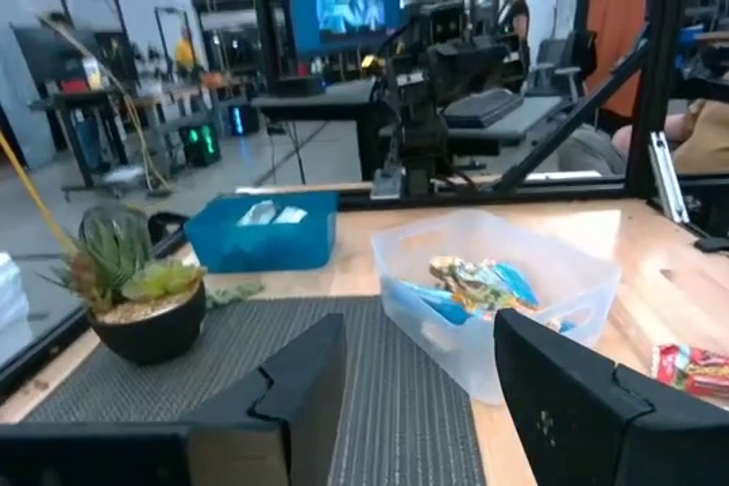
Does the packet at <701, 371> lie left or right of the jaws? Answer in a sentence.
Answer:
For the packet at <701, 371>, it's right.
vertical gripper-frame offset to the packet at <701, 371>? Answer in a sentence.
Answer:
I'd say 141 mm down.
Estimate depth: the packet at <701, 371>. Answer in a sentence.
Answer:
Its depth is about 320 mm.
